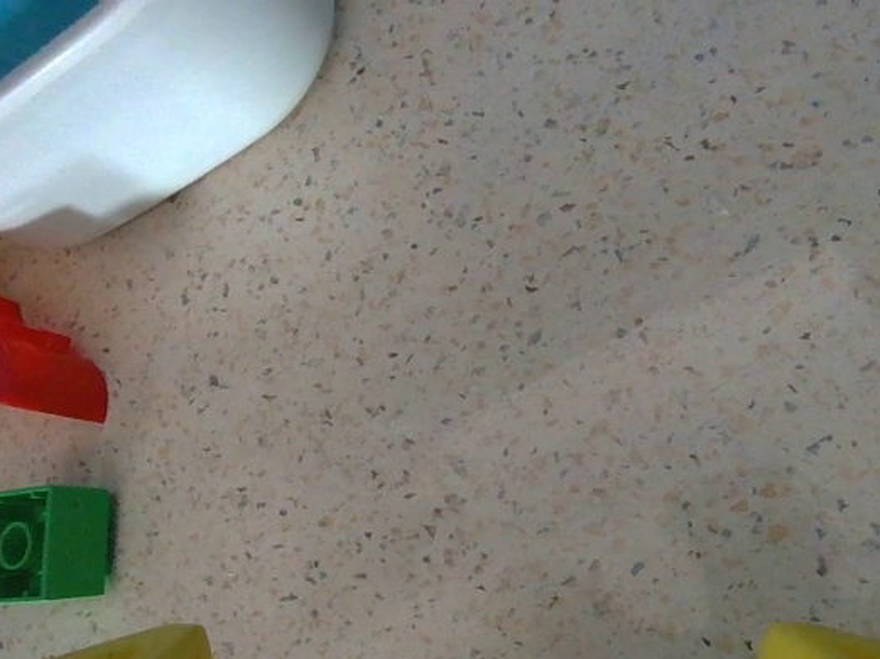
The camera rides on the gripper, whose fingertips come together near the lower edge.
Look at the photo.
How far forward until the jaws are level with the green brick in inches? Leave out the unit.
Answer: 3.2
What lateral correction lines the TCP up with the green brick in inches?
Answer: left 4.9
